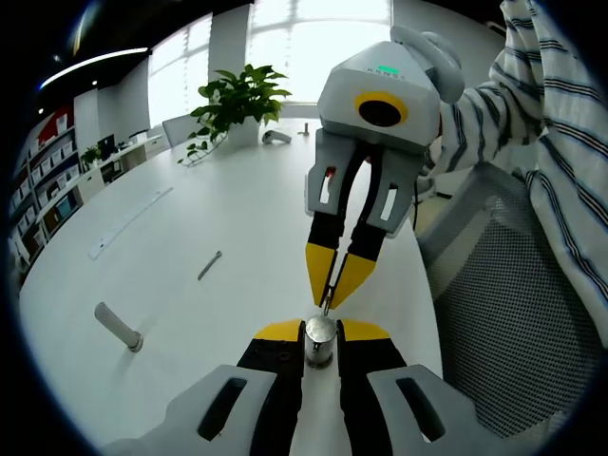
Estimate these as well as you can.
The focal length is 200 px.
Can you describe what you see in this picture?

Two grippers with yellow fingertips work together over a small silvery cylinder at a white table, with a leafy green plant, a few small objects, a person in striped sleeves, shelves and bright windows around it.

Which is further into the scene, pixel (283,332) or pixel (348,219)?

Pixel (348,219), I'd say.

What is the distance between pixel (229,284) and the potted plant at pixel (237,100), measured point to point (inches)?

It comes to 28.7 inches.

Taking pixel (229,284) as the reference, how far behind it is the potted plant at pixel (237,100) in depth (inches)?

15.8 inches, approximately.

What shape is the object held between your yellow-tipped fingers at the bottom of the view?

It is a cylinder with a round top.

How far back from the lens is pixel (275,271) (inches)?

Somewhere near 9.2 inches.

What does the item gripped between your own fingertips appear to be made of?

Shiny metal.

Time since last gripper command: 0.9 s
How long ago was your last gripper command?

0.9 s ago.

